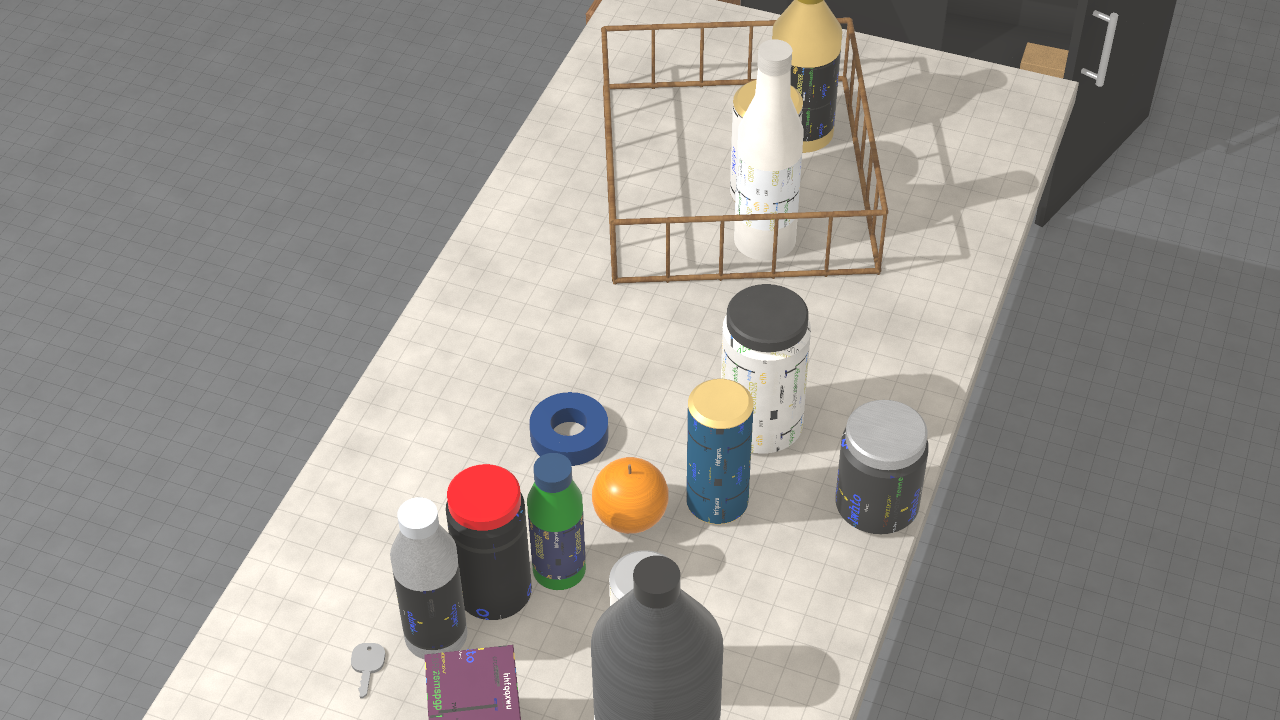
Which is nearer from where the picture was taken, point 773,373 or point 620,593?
point 620,593

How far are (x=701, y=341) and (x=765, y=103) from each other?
0.741ft

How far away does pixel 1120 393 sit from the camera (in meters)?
2.757

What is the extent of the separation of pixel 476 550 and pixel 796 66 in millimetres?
636

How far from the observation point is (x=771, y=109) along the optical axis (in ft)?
5.670

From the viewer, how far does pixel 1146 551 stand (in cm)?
256.9

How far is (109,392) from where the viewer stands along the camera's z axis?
277.4 centimetres

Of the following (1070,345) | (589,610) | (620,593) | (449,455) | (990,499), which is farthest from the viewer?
(1070,345)

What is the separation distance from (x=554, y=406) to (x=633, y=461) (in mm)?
123

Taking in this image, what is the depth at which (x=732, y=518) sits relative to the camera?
1631 millimetres

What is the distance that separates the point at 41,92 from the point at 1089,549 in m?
1.862

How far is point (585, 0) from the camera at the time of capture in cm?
337.9

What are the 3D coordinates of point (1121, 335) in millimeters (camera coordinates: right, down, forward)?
(706, -36, 2832)

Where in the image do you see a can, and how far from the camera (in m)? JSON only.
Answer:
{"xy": [719, 450], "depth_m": 1.560}

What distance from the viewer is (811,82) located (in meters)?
1.885

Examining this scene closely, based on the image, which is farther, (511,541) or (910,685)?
(910,685)

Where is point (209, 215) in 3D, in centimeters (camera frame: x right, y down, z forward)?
(-67.3, -22.6, 302.1)

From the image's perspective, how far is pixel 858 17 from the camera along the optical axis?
317.6 cm
